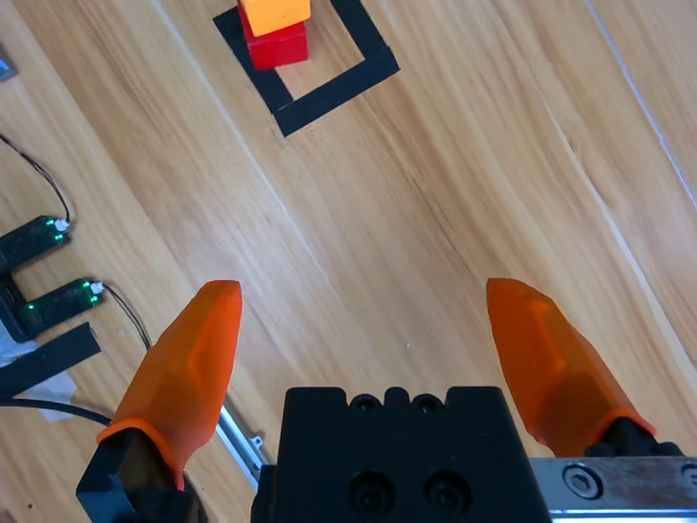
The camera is 33 cm above the table.
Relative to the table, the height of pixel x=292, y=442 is 26 cm.
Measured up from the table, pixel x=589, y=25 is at 0 cm.
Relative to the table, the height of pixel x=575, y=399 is 23 cm.
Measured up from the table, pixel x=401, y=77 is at 0 cm.
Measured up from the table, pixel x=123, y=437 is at 25 cm.
